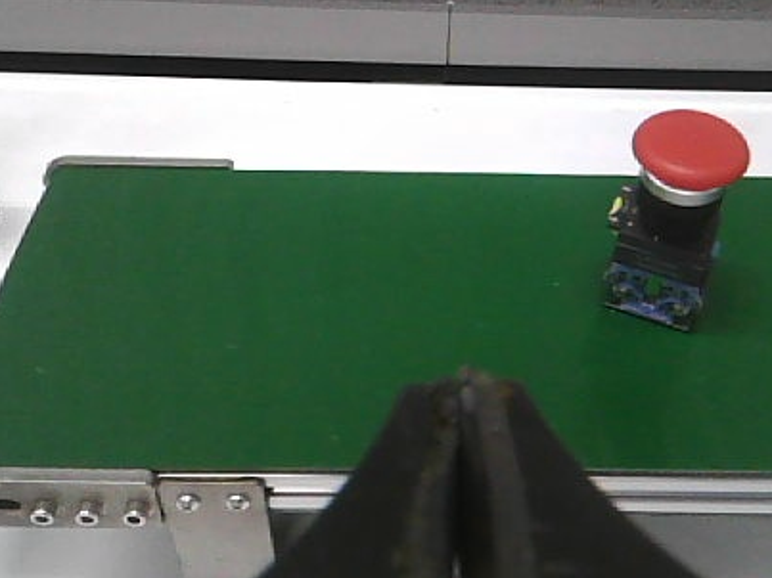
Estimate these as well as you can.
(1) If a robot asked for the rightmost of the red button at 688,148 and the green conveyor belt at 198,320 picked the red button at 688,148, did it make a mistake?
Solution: no
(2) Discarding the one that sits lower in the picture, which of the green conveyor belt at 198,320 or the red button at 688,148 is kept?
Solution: the red button
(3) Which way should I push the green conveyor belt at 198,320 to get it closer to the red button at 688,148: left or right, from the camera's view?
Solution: right
